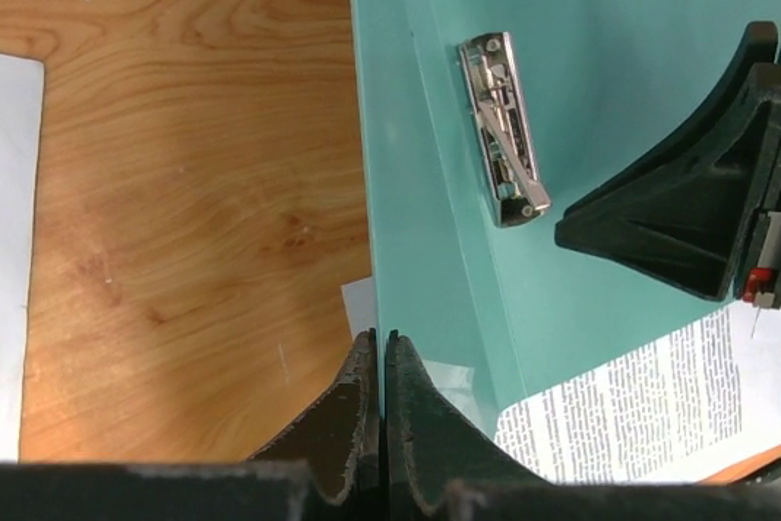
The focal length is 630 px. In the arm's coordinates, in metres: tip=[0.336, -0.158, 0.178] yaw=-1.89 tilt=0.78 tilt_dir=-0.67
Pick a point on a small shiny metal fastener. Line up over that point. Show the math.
Small shiny metal fastener: pixel (489, 63)
Where the gripper would land: (275, 250)
Gap right in the picture ≈ 0.104 m
Gap up in the picture ≈ 0.091 m
Picture right, in the arm's axes = (cos(yaw), sin(yaw)) = (cos(-1.89), sin(-1.89)) = (-0.314, -0.949)
Picture up, in the arm's axes = (-sin(yaw), cos(yaw)) = (0.949, -0.314)
Move = gap right · picture right + gap up · picture up = 0.104 · (-0.314, -0.949) + 0.091 · (0.949, -0.314) = (0.054, -0.127) m
New position = tip + move = (0.336, -0.158) + (0.054, -0.127) = (0.390, -0.285) m
Length of the move = √(0.054² + (-0.127)²) = 0.138 m
Lined up before moving (within 0.02 m)? 0.138 ≥ 0.02, so no
